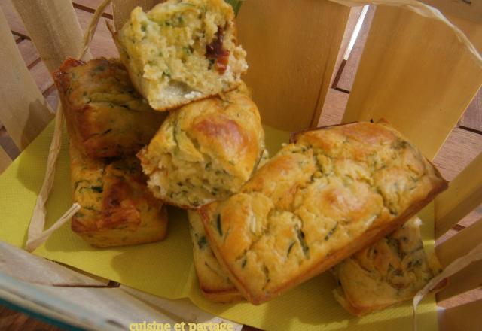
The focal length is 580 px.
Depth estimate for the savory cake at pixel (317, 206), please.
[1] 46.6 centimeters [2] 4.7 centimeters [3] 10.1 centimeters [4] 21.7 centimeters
[4]

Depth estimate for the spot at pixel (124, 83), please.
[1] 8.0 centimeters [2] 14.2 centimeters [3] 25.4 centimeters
[3]

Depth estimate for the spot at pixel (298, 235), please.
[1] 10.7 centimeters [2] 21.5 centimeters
[2]

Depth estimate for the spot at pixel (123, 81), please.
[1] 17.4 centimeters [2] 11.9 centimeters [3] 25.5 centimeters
[3]

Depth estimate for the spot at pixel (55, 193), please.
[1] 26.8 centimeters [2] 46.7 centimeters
[1]

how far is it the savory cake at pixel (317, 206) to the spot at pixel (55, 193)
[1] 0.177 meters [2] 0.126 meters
[2]

